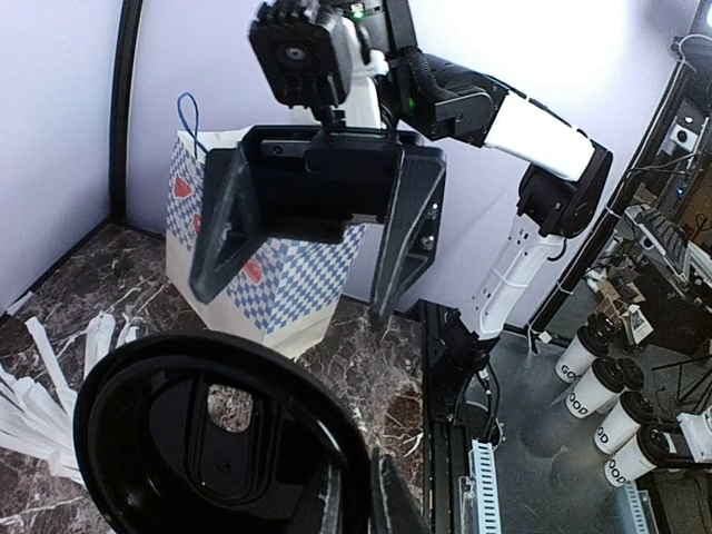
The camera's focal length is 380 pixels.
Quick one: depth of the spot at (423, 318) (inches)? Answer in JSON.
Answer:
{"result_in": 31.0}
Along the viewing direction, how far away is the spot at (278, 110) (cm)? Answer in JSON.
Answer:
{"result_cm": 64.7}
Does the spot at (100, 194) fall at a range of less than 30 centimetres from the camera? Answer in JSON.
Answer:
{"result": false}
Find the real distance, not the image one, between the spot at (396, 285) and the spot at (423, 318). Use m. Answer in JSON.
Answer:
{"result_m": 0.634}
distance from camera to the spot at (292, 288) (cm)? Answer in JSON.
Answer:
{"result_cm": 47.2}
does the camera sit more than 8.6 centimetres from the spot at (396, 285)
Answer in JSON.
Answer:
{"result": true}
